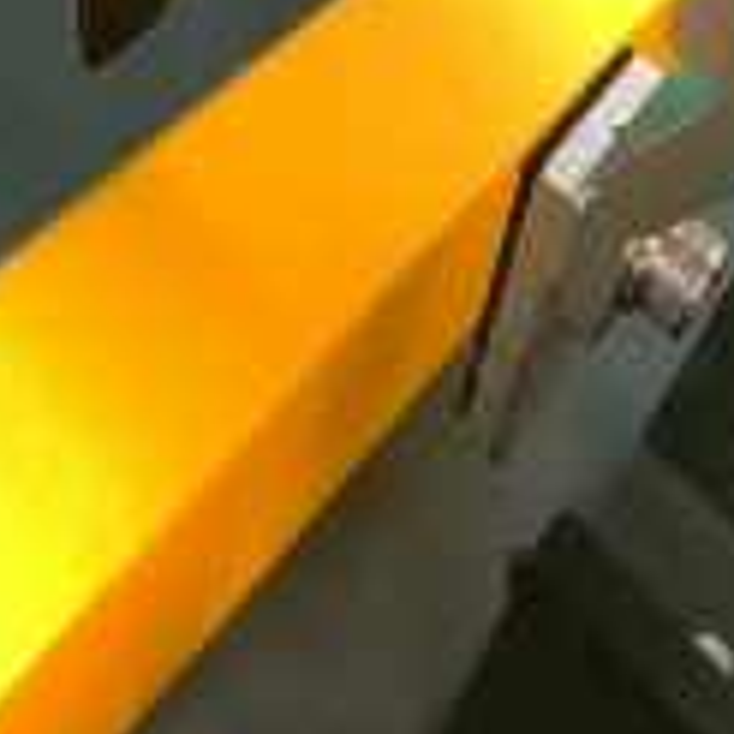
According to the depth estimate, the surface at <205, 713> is 13.4 centimeters from the camera.
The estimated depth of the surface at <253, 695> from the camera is 13.7 centimeters.
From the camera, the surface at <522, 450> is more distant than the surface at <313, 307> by 4.3 centimeters.
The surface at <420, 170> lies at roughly 14.2 centimeters from the camera.
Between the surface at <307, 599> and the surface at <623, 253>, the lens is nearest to the surface at <623, 253>.
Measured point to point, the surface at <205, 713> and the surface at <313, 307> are 4.8 centimeters apart.
